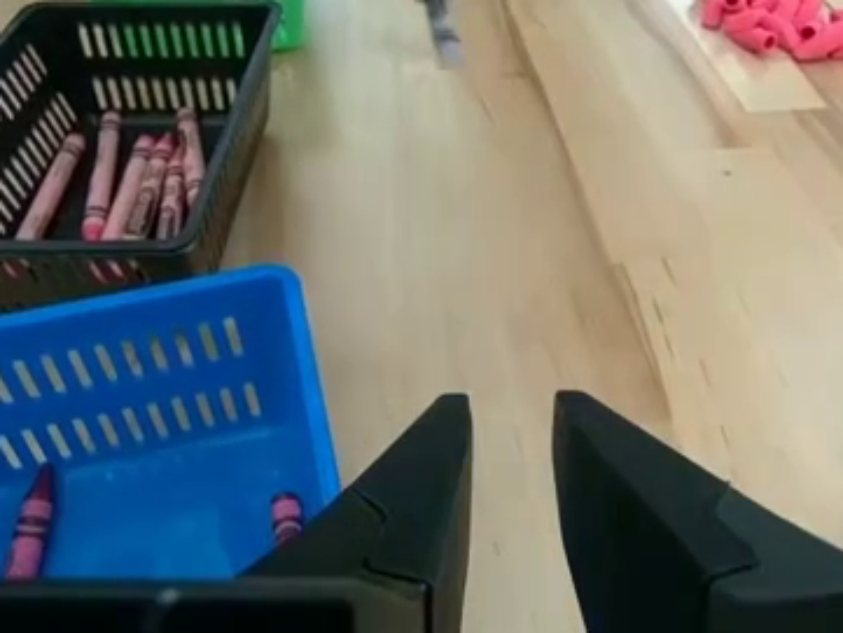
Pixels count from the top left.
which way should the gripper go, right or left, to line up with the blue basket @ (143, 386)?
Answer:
Left.
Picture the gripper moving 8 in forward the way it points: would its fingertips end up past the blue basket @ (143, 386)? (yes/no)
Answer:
Yes.
